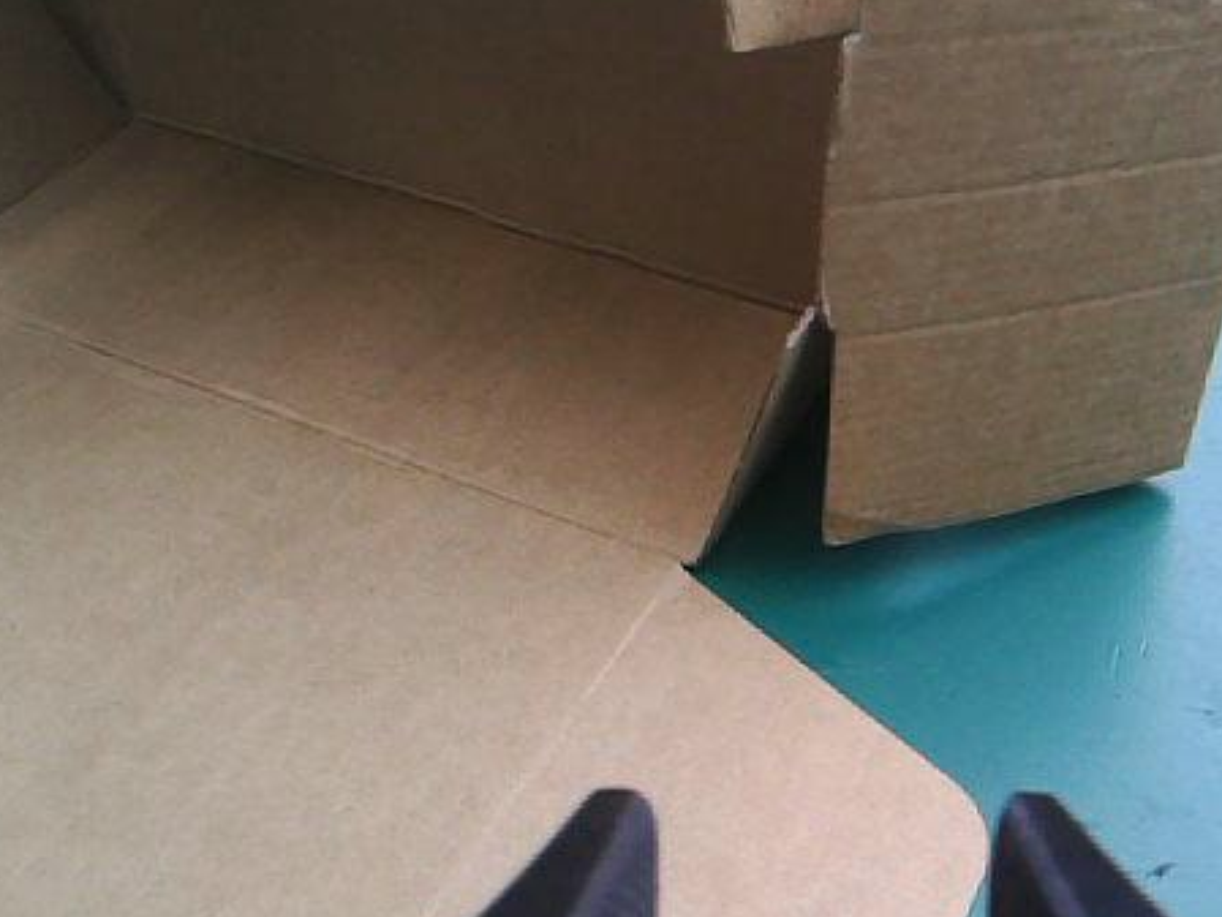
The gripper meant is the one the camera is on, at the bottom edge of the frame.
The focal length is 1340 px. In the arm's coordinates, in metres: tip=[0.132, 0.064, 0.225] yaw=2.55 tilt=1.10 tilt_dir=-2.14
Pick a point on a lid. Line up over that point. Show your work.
Lid: pixel (295, 733)
Going straight down, the gripper lands: below the picture
Gap right in the picture ≈ -0.120 m
Gap up in the picture ≈ 0.109 m
Picture right, in the arm's axes = (cos(yaw), sin(yaw)) = (cos(2.55), sin(2.55)) = (-0.830, 0.558)
Picture up, in the arm's axes = (-sin(yaw), cos(yaw)) = (-0.558, -0.830)
Move = gap right × picture right + gap up × picture up = -0.120 × (-0.830, 0.558) + 0.109 × (-0.558, -0.830) = (0.039, -0.157) m
Target = tip + move = (0.132, 0.064) + (0.039, -0.157) = (0.171, -0.093) m
Distance to move = √(0.039² + (-0.157)²) = 0.162 m
Lined up before the move (within 0.02 m)? 0.162 ≥ 0.02, so no
